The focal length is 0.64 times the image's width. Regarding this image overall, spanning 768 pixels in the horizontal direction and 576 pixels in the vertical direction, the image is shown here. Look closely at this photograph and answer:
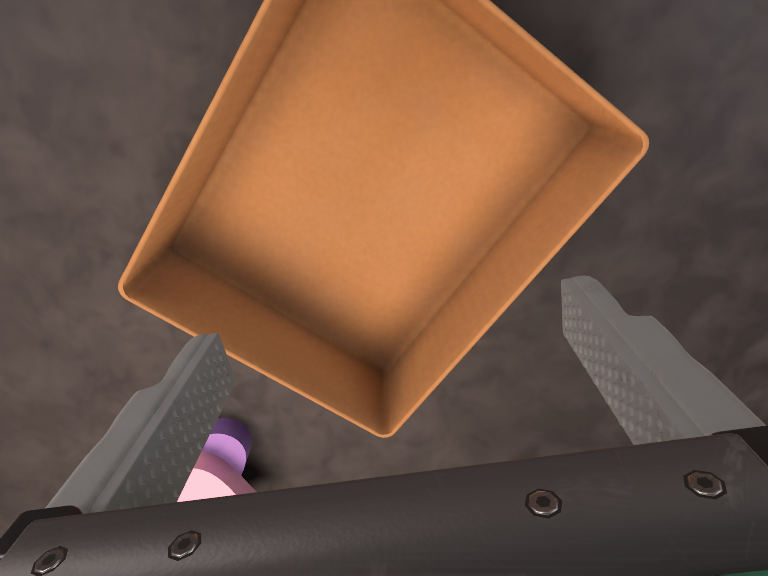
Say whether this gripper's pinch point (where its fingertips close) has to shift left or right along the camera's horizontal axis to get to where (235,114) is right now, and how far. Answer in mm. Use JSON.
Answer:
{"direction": "left", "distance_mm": 102}

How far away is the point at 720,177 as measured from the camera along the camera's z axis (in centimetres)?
38.3

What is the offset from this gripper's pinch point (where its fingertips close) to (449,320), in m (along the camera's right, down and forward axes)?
(0.050, 0.011, 0.229)

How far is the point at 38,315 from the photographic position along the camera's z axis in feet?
1.429

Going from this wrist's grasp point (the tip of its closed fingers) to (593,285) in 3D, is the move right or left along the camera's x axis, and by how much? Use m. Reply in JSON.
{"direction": "right", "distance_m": 0.059}

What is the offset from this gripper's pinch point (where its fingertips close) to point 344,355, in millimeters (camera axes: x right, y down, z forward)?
(-36, 44, 269)

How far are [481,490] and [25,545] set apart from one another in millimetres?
70

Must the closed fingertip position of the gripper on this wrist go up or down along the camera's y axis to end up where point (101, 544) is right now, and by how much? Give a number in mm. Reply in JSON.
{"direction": "down", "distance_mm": 23}

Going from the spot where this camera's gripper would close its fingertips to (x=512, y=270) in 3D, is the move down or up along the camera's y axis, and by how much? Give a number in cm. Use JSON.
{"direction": "up", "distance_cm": 2.7}

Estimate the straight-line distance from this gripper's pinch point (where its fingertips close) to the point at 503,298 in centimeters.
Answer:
18.8

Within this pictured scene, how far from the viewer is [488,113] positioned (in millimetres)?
360

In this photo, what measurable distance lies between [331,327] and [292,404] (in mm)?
96

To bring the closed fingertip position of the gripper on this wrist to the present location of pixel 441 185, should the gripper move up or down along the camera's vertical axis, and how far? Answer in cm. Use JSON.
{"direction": "up", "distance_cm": 9.3}

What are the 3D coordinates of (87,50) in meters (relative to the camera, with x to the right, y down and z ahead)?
(-0.207, -0.166, 0.348)

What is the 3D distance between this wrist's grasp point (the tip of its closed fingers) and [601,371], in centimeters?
6.5

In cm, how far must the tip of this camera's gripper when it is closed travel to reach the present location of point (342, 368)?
25.9

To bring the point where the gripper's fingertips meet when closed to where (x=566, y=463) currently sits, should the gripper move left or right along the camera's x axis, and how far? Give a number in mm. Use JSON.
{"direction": "right", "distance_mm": 24}

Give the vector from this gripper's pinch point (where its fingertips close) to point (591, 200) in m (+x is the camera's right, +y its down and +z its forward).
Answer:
(0.125, -0.068, 0.141)

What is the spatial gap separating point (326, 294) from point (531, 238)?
17.3 cm

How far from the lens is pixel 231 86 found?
0.923 ft
